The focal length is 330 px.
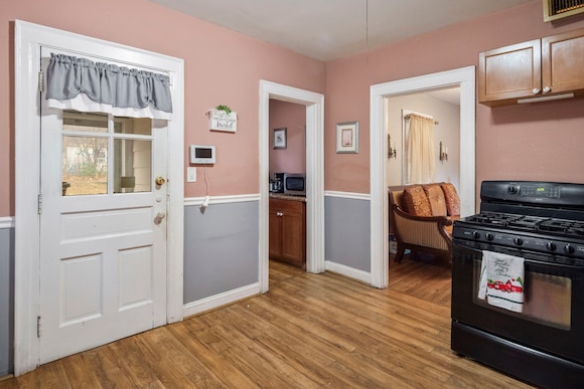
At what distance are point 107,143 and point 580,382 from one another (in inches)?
126

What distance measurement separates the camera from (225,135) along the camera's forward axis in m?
2.99

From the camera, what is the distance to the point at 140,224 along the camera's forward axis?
2490mm

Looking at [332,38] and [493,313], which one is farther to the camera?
[332,38]

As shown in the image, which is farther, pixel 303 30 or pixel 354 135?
pixel 354 135

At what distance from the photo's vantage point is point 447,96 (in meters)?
5.82

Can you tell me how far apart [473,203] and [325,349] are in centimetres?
170

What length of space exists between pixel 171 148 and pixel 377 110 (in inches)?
82.3

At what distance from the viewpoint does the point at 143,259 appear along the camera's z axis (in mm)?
2521

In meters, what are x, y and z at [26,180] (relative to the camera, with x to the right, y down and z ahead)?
(-1.63, -0.09, 2.00)

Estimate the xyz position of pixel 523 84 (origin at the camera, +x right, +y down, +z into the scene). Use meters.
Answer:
(1.59, -0.76, 2.28)

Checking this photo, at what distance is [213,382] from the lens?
196 centimetres

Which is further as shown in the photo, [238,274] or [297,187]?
[297,187]

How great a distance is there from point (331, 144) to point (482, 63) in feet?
5.80

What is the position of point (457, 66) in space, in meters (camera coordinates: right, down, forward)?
(1.44, -1.12, 2.88)

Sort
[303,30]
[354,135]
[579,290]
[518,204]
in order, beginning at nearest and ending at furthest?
[579,290]
[518,204]
[303,30]
[354,135]

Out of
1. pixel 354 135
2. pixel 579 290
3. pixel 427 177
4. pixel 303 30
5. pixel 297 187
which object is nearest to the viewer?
pixel 579 290

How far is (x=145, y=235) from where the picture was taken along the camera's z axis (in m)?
2.51

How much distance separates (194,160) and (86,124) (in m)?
0.82

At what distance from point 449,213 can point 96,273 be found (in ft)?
15.6

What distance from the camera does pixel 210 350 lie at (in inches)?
90.4

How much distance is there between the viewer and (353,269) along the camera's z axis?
12.4 ft

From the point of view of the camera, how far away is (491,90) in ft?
7.93
